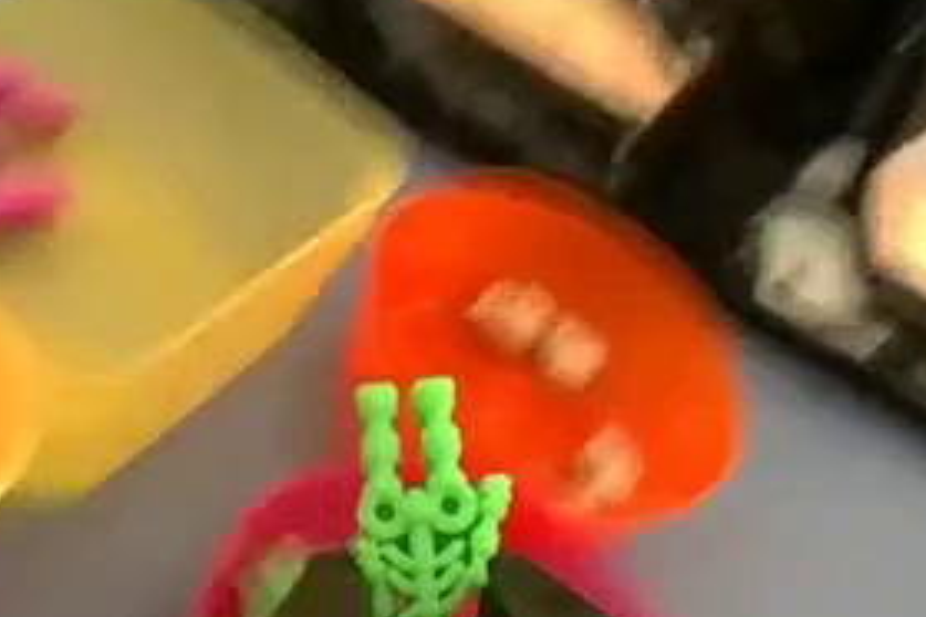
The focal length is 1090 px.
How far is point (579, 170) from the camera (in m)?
0.396
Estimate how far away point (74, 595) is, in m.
0.253
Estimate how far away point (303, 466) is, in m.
0.296
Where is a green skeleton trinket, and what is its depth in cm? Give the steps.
Pixel: (423, 548)
Endpoints: (356, 559), (485, 567)
Size in pixels = sqrt((485 - 356)**2 + (567 - 559)**2) = 129 px
Actual size ~ 1.2 cm
Depth = focal length * actual size / size in pixels = 1090 * 1.2 / 129 = 10.1 cm
